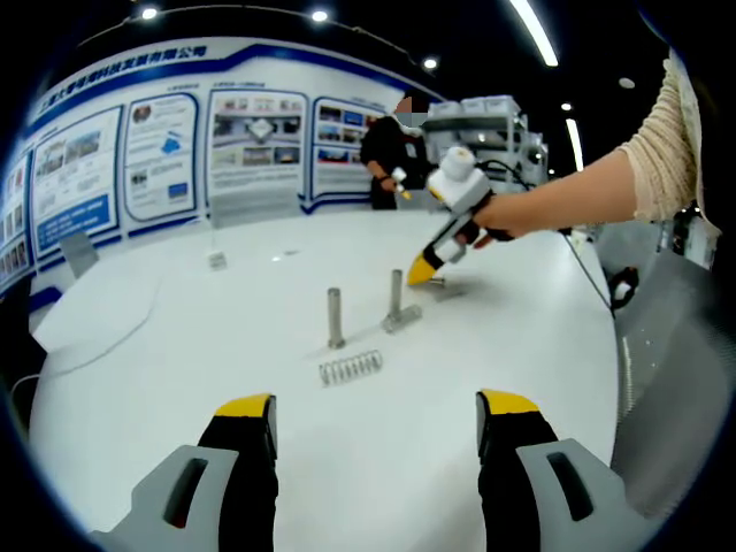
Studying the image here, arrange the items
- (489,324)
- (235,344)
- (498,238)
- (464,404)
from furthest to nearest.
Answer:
(498,238), (489,324), (235,344), (464,404)

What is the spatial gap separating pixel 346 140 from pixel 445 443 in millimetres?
2653

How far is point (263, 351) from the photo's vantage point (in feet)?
0.695

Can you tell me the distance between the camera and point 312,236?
2.229ft

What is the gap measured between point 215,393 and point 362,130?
2766 millimetres

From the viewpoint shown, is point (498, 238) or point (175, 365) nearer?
point (175, 365)

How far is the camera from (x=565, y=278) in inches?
17.09

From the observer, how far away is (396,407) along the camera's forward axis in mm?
161

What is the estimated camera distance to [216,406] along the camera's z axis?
0.142 m

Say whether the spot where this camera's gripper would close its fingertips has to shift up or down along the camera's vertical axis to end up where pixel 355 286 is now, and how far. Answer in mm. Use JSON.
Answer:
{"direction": "up", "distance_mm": 51}

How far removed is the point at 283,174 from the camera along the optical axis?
1.974m

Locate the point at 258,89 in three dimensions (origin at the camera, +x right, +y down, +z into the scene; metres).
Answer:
(-1.007, -1.696, 1.468)

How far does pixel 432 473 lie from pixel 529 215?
0.958 ft

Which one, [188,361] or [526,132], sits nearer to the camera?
[188,361]

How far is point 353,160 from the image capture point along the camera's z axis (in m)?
2.375

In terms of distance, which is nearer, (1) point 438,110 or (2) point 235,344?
(2) point 235,344

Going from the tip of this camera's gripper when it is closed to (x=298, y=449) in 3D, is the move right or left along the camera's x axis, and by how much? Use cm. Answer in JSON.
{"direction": "left", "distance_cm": 5.1}

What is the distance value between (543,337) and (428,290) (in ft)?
0.589

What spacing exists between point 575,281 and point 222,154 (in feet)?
7.563

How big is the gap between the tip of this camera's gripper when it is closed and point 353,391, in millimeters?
68

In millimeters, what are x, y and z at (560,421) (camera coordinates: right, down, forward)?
(149, 111, 127)

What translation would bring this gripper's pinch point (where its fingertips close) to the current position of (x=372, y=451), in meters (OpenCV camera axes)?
(-0.004, 0.047, 0.011)

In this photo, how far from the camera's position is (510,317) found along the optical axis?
28.1 cm

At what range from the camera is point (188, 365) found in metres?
0.174

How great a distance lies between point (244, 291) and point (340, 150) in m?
2.356

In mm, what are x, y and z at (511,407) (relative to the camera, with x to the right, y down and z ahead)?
(59, 54, 82)

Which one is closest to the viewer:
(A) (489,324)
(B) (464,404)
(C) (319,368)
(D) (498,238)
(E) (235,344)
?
(B) (464,404)
